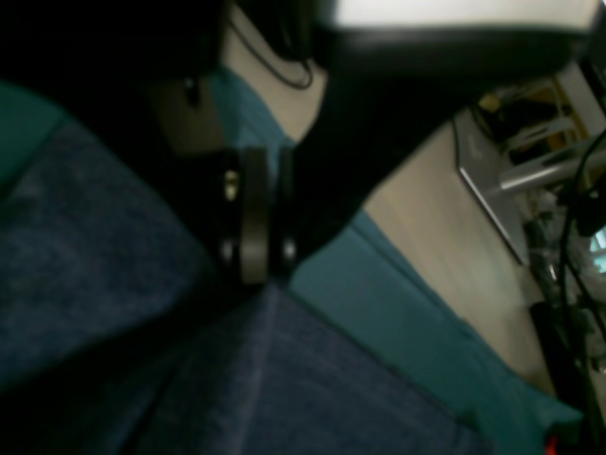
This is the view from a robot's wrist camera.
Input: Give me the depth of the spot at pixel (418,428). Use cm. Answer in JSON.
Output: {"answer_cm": 24.8}
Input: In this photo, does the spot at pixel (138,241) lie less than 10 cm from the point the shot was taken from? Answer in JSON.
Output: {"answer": false}
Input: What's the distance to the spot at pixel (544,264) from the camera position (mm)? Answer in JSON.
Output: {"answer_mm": 716}
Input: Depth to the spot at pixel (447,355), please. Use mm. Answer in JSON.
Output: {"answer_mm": 326}
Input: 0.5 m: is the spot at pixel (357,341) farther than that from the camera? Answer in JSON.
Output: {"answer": false}
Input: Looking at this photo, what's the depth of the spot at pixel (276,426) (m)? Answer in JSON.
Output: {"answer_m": 0.163}
